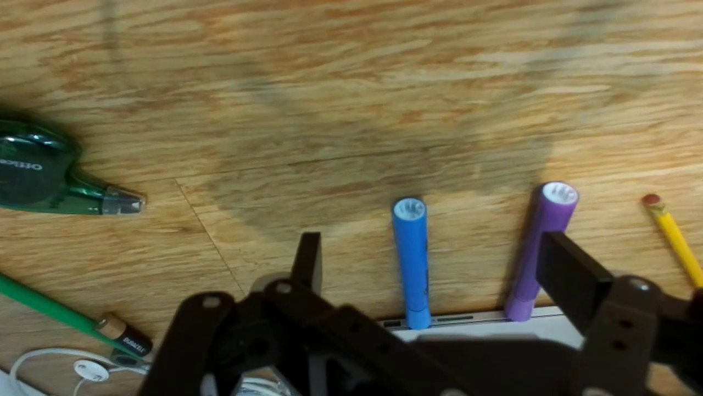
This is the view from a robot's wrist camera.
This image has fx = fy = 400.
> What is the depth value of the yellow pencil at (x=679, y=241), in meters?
0.237 m.
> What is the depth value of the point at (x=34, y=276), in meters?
0.272 m.
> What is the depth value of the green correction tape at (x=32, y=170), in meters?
0.184 m.
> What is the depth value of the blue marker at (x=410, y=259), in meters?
0.228 m.
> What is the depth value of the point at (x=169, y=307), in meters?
0.299 m.
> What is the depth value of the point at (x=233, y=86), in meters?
0.175 m.
